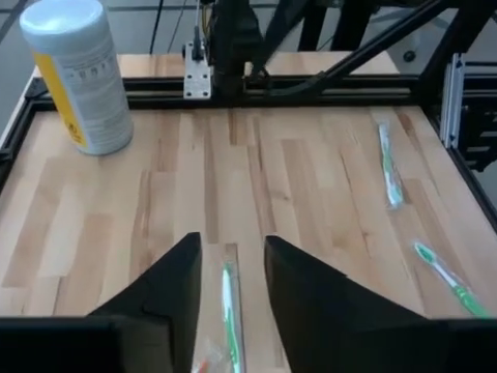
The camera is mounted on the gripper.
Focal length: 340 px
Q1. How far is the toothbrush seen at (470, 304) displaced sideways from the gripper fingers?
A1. Right 0.312 meters.

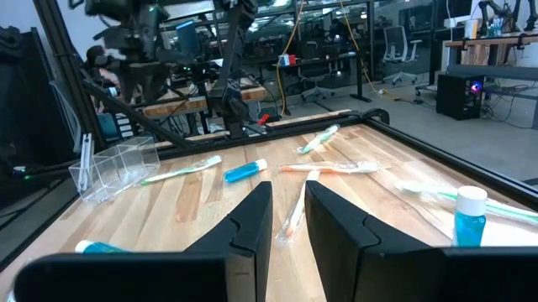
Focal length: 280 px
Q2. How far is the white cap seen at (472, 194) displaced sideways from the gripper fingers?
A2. Right 0.176 meters.

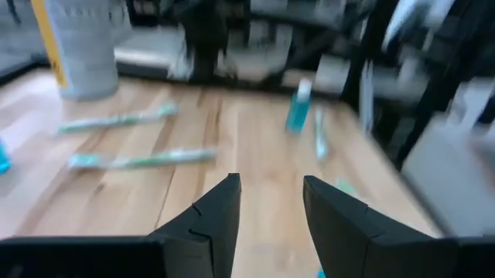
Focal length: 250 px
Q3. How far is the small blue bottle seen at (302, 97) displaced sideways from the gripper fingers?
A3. Right 0.084 meters.

